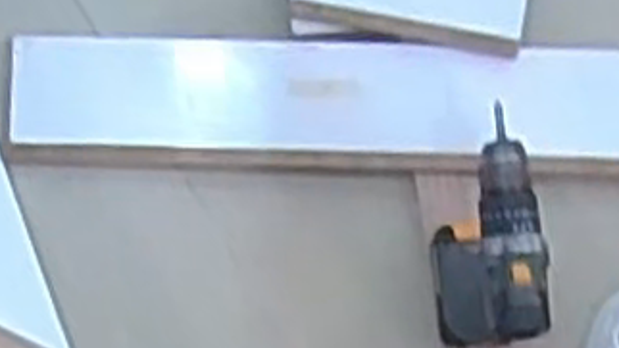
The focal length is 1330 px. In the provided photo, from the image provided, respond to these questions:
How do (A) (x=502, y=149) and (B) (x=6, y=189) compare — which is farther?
(B) (x=6, y=189)

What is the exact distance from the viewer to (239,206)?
50.54 inches

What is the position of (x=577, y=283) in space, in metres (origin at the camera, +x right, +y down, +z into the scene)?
(0.256, 0.105, 1.269)

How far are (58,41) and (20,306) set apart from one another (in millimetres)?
252

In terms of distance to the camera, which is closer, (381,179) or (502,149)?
(502,149)

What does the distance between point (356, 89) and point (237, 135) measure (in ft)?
0.407

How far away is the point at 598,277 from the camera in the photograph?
1.272 metres

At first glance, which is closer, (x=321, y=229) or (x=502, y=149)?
(x=502, y=149)

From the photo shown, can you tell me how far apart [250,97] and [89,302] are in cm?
24.9

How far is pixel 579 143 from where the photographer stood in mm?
1250

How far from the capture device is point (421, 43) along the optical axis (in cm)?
124.3

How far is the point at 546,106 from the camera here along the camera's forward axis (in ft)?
4.107

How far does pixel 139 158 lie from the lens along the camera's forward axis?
1.277 m

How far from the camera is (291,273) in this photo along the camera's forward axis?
1279mm

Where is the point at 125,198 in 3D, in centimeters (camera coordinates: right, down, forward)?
(-17.7, 2.4, 127.9)

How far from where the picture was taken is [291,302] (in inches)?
50.33

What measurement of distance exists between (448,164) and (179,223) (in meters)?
0.265

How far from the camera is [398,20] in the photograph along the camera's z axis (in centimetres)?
123.1

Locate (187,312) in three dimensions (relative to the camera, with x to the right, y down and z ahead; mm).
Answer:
(-118, 134, 1283)

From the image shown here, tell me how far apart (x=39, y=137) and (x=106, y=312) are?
179mm
